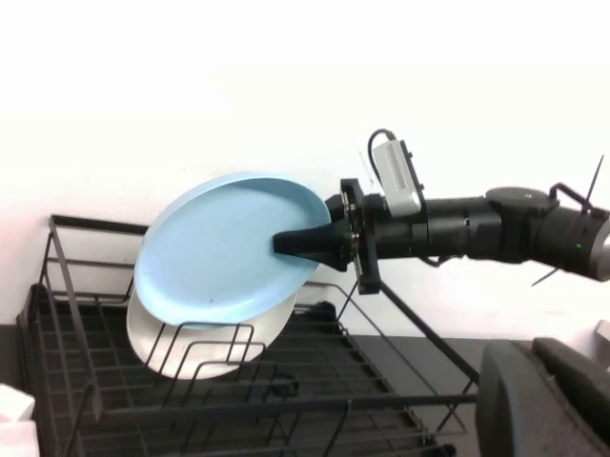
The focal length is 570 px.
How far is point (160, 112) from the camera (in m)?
0.620
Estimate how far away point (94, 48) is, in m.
0.563
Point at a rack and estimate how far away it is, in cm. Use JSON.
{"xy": [293, 409], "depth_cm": 47.3}
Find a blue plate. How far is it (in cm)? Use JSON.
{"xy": [208, 267], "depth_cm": 56.9}
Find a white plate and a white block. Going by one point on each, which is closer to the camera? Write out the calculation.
White plate: at (259, 330), depth ≈ 65.9 cm
White block: at (15, 402), depth ≈ 49.9 cm
Comparison: 49.9 < 65.9
Answer: white block
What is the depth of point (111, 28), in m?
0.560
